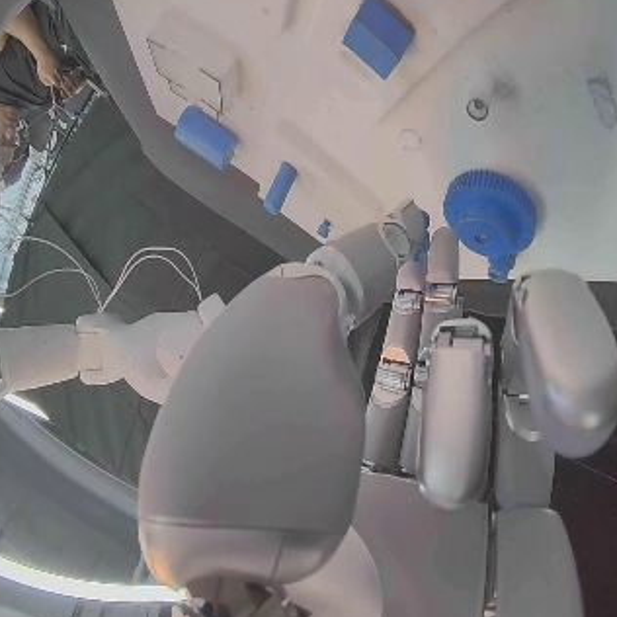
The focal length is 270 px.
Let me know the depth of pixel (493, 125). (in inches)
Maybe 3.6 inches.
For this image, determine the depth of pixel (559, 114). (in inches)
Looks like 2.5 inches.
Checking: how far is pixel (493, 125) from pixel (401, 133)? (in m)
approx 0.053 meters
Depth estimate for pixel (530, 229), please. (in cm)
Approximately 10.7 centimeters.
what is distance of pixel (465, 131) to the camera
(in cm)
10.4 centimeters, roughly.
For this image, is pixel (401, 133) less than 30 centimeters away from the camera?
yes
